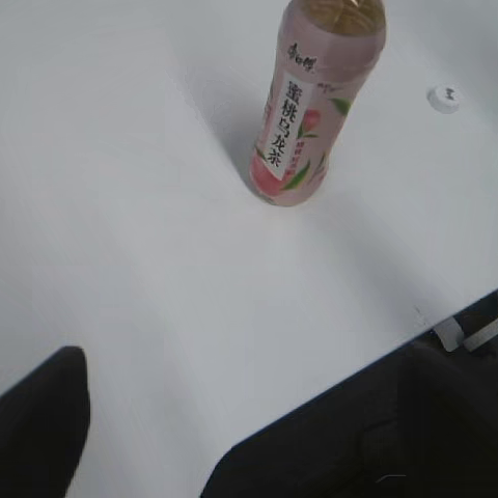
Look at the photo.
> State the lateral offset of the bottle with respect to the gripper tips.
Right by 0.045 m
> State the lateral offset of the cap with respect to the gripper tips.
Right by 0.193 m
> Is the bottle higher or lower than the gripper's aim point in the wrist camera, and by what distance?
Up by 0.029 m
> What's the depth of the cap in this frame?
About 0.484 m
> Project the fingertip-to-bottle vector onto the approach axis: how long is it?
About 0.233 m
